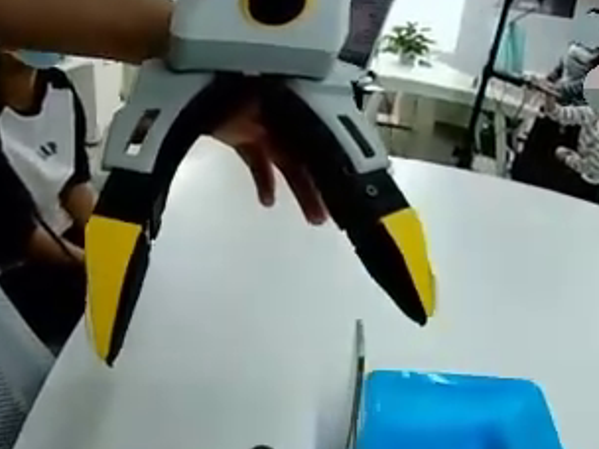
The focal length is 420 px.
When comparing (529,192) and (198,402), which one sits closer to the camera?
(198,402)

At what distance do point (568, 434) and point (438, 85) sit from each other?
6.821 ft

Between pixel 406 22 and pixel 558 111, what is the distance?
4.773 feet

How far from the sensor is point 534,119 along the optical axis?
2.050 metres

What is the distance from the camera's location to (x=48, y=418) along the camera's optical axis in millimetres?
236

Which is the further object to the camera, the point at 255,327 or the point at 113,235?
the point at 255,327

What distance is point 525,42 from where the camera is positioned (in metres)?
1.568

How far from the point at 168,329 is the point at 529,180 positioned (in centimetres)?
220.8

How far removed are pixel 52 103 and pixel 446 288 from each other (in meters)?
0.812

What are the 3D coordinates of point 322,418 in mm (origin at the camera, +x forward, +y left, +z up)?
(259, -14, -130)

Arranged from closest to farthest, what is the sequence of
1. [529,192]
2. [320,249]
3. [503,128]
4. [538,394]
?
[538,394] → [320,249] → [529,192] → [503,128]

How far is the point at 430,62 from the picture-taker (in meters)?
3.020

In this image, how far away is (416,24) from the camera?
2870 millimetres

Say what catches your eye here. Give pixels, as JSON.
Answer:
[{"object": "tweezers", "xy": [353, 406]}]

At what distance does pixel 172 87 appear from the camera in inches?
6.74

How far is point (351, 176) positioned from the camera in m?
0.183

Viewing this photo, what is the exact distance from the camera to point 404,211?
0.181m

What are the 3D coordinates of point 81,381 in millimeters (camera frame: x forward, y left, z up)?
(270, 169, -108)
